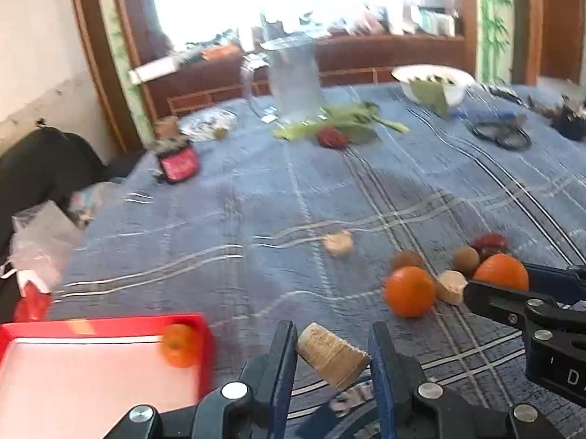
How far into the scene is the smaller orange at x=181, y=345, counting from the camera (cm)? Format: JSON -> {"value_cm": 18.6}
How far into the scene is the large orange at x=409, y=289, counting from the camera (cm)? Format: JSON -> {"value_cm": 20.2}
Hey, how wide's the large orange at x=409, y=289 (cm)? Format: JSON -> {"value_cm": 3.5}
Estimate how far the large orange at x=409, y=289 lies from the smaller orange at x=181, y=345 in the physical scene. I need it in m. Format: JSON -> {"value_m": 0.154}
